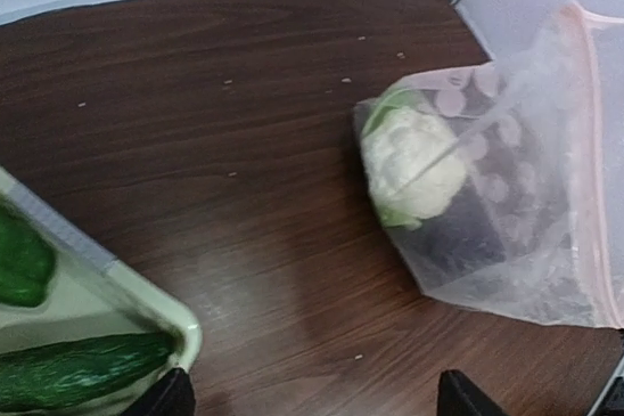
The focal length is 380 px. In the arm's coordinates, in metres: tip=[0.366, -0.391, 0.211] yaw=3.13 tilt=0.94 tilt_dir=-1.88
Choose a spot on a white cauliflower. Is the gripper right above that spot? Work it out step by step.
White cauliflower: pixel (409, 139)
Going straight down, the gripper lands at: (217, 373)
Gap right in the image: about 0.121 m
Gap up in the image: about 0.176 m
Image right, in the arm's axes = (cos(yaw), sin(yaw)) = (cos(3.13), sin(3.13)) = (-1.000, 0.012)
Image up, in the arm's axes = (-sin(yaw), cos(yaw)) = (-0.012, -1.000)
Move = gap right * image right + gap up * image up = 0.121 * (-1.000, 0.012) + 0.176 * (-0.012, -1.000) = (-0.123, -0.175) m
New position = tip + move = (0.366, -0.391) + (-0.123, -0.175) = (0.243, -0.566) m
Distance to move = sqrt((-0.123)^2 + (-0.175)^2) = 0.214 m
Lined up (within 0.02 m)? 0.214 >= 0.02, so no
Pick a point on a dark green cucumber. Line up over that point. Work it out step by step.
Dark green cucumber: pixel (63, 375)
Going straight down, the gripper lands at: (217, 373)
Gap right in the image: about -0.106 m
Gap up in the image: about -0.014 m
Image right, in the arm's axes = (cos(yaw), sin(yaw)) = (cos(3.13), sin(3.13)) = (-1.000, 0.012)
Image up, in the arm's axes = (-sin(yaw), cos(yaw)) = (-0.012, -1.000)
Move = gap right * image right + gap up * image up = -0.106 * (-1.000, 0.012) + (-0.014) * (-0.012, -1.000) = (0.106, 0.013) m
New position = tip + move = (0.366, -0.391) + (0.106, 0.013) = (0.472, -0.378) m
Distance to move = sqrt(0.106^2 + 0.013^2) = 0.107 m
Lined up before the move (within 0.02 m)? 0.107 >= 0.02, so no
